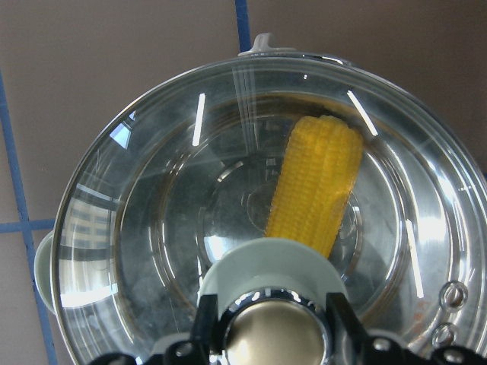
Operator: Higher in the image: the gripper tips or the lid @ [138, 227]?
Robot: the lid @ [138, 227]
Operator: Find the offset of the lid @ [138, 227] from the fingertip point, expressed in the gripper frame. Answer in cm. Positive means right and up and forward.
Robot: -8.5, 2.1, 8.1
